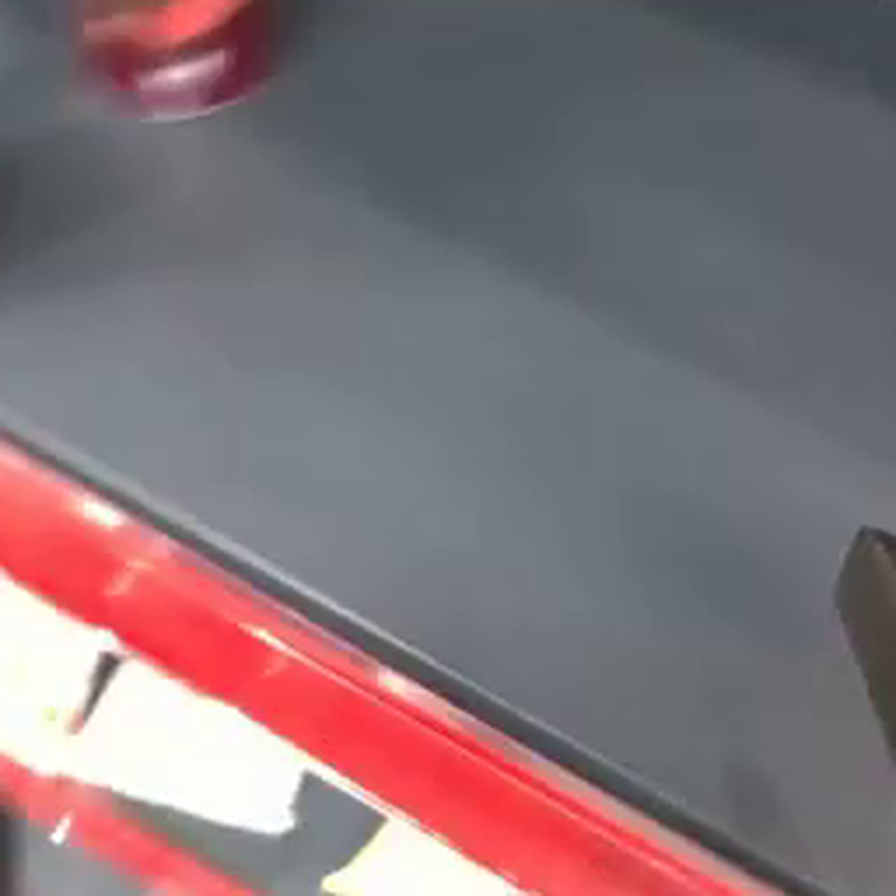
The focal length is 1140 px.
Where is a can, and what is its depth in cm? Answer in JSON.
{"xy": [180, 33], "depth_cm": 36.3}
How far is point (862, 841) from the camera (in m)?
0.29
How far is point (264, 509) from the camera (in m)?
0.32
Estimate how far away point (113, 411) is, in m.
0.33
